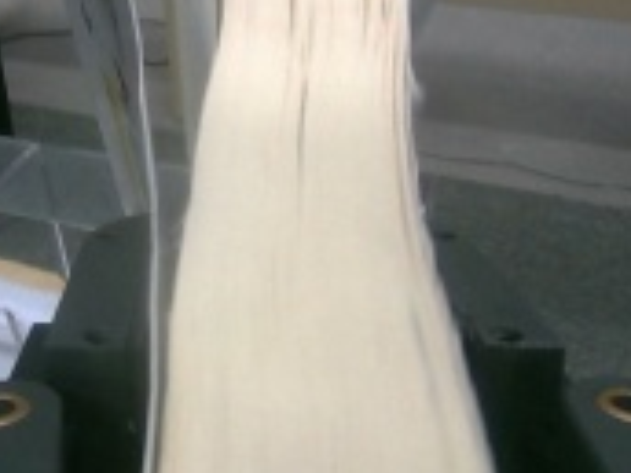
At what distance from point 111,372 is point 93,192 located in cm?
24.6

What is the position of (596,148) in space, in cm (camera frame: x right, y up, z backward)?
(55.8, 18.0, -171.2)

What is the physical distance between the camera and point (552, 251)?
4.799 feet

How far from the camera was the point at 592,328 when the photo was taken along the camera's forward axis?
1.324 metres

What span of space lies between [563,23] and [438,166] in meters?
0.756

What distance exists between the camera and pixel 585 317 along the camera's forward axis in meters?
1.341

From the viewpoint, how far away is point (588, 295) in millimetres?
1381

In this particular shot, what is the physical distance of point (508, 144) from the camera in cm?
171.5

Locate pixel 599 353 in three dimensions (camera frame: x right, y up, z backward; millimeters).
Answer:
(423, -177, -1285)

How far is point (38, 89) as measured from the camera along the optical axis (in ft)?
6.115

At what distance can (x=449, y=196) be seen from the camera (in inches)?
62.15

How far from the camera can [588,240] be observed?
1.489 metres

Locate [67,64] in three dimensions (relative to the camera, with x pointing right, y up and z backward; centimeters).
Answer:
(-63.1, 44.0, -195.9)

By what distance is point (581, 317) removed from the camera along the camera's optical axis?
134.1 centimetres
